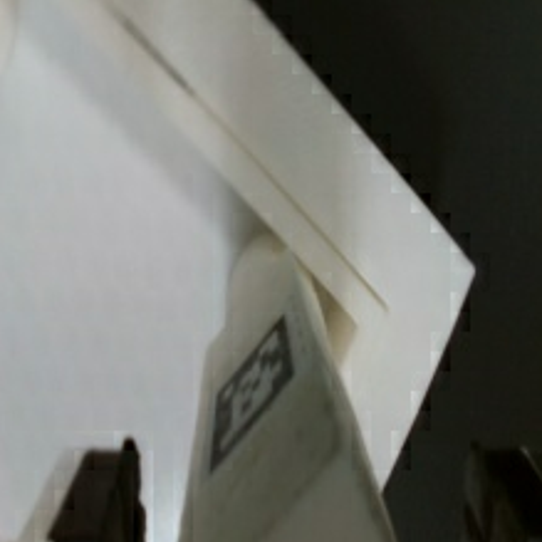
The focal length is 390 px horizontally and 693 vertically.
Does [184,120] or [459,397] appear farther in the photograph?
[459,397]

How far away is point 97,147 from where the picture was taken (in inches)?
5.19

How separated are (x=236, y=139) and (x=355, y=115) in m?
0.05

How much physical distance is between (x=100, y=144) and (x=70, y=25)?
0.02 metres

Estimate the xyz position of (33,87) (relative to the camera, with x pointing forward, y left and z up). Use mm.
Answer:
(127, 77, 33)

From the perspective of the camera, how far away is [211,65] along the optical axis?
4.14 inches

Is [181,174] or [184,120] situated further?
[181,174]

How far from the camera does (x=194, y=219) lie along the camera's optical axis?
5.43 inches

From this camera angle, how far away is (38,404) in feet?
0.47

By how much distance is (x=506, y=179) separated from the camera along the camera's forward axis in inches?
5.77

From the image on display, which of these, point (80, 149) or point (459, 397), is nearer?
point (80, 149)

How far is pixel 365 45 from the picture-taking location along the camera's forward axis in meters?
0.14

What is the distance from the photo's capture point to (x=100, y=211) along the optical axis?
13.5 centimetres

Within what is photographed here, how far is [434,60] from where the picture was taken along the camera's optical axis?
13.8cm

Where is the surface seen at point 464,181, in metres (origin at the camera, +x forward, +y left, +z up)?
(0.145, -0.072, 0.019)

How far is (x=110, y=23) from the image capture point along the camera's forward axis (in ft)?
0.33

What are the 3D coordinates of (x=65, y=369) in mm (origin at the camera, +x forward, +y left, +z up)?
(143, 74, -20)

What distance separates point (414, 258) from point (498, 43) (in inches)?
2.40

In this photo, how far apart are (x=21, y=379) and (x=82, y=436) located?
2.4 centimetres

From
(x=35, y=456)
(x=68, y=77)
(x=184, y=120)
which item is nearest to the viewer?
(x=184, y=120)

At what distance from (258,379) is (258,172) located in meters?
0.04

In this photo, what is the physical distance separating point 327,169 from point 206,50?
38mm

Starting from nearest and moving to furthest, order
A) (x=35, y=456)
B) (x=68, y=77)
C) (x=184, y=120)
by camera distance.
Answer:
(x=184, y=120), (x=68, y=77), (x=35, y=456)
